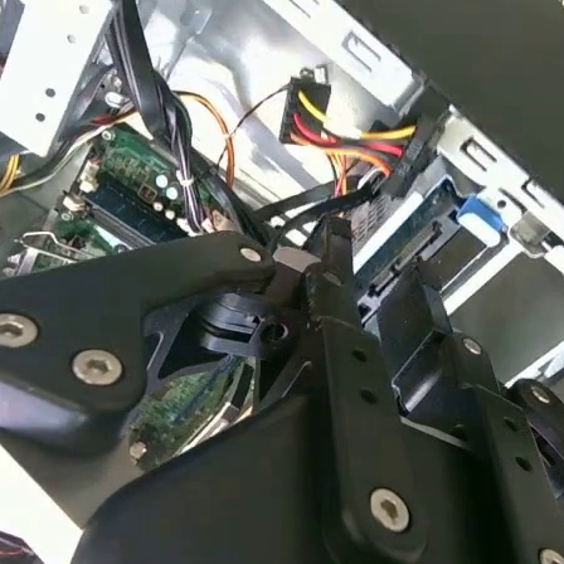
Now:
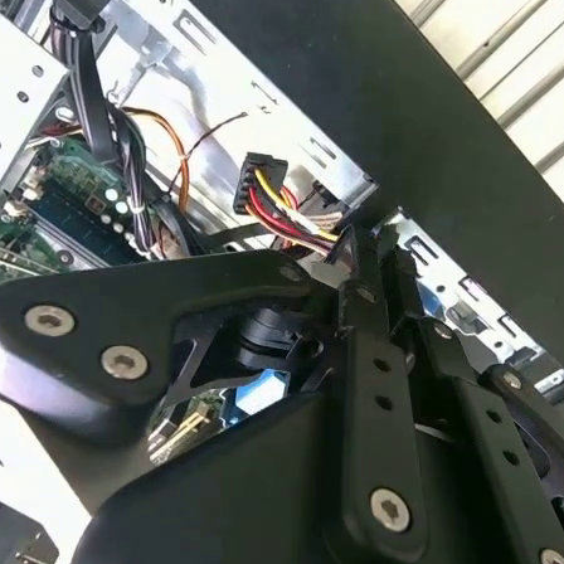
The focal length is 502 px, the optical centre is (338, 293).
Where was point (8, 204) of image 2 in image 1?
[67, 199]
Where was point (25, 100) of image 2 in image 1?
[74, 41]
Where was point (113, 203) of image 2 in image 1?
[164, 189]
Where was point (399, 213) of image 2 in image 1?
[451, 114]
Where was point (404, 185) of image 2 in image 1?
[455, 77]
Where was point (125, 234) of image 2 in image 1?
[177, 220]
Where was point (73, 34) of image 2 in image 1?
out of view
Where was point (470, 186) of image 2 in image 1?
[525, 70]
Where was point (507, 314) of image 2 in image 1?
out of view
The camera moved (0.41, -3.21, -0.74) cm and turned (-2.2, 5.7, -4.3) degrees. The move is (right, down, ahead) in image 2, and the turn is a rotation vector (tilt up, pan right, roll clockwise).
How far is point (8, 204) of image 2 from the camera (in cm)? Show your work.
In image 1: (67, 199)
Lens distortion: small
With the camera's turn undone = (67, 199) rotated by (2.2, -5.7, 4.3) degrees = (5, 149)
Shift in y = 149 - 204 = -55 px
Pixels from centre = 149 - 293 = -144 px
Depth = (focal length × move down - pixels from centre × move ahead) / shift = (502 × (-3.21) - (-144) × (-0.74)) / (-55) = (-1611.42 - 106.56) / (-55) = -1717.98 / (-55) = 31.2 cm
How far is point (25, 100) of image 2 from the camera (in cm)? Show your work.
In image 1: (74, 41)
Lens distortion: small
With the camera's turn undone = (74, 41) rotated by (2.2, -5.7, 4.3) degrees = (22, -22)
Shift in y = -22 - 100 = -122 px
Pixels from centre = -22 - 293 = -315 px
Depth = (focal length × move down - pixels from centre × move ahead) / shift = (502 × (-3.21) - (-315) × (-0.74)) / (-122) = (-1611.42 - 233.1) / (-122) = -1844.52 / (-122) = 15.1 cm
